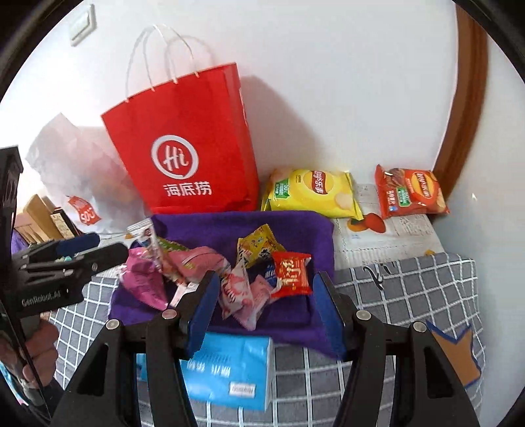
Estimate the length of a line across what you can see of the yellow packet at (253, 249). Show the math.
Actual size ≈ 6.4 cm
Opposite edges: (237, 259), (274, 237)
Size in the image = √((274 - 237)² + (259 - 237)²) = 43 px
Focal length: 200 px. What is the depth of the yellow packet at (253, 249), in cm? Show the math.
Distance from the camera = focal length · actual size / size in the image = 200 · 6.4 / 43 = 29.8 cm
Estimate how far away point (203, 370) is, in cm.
16.4
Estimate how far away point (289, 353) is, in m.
0.220
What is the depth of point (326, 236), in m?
0.306
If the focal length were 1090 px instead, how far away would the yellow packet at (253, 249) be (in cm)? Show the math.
Distance from the camera = focal length · actual size / size in the image = 1090 · 6.4 / 43 = 162.2 cm
